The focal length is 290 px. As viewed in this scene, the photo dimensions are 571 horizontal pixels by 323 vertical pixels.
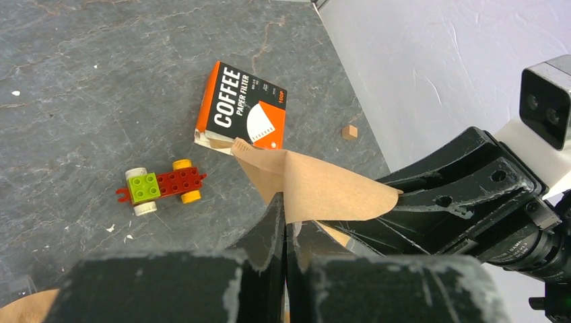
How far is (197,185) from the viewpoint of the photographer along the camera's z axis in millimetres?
423

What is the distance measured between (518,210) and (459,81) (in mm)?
519

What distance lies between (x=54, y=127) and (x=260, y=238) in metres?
0.412

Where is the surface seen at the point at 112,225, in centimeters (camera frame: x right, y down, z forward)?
(-23.2, 8.3, 37.7)

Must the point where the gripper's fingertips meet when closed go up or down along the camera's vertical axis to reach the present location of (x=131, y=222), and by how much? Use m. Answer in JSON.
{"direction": "down", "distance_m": 0.062}

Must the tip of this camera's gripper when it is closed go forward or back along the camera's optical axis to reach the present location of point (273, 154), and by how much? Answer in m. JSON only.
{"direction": "forward", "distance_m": 0.029}

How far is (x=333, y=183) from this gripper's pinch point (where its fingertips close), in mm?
27

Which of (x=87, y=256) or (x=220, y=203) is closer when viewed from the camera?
(x=87, y=256)

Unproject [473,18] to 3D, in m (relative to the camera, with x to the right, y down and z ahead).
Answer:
(0.349, -0.275, 0.549)

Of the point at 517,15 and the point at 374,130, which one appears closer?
the point at 517,15

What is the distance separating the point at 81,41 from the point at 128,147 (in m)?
0.168

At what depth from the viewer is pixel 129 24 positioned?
46.0cm

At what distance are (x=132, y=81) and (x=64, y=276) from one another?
0.277m

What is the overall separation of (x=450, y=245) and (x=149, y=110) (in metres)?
0.429

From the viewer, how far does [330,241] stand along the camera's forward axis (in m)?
0.086

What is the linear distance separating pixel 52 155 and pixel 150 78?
17.4 cm

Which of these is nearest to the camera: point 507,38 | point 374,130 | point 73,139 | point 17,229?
point 17,229

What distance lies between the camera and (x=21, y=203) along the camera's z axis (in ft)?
1.094

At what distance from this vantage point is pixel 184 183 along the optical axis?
0.415m

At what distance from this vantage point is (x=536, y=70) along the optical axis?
0.166 meters

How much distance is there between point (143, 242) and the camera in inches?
15.43

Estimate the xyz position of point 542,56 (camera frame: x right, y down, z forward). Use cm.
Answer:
(43.5, -18.3, 49.7)

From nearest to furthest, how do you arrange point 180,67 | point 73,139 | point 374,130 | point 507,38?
point 73,139, point 180,67, point 507,38, point 374,130

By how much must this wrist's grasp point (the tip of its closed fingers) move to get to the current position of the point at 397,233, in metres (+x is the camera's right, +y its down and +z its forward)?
(0.075, 0.030, 0.049)

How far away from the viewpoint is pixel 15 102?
0.354 metres

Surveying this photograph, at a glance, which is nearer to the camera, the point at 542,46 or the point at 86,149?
the point at 86,149

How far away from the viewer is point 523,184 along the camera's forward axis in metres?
0.160
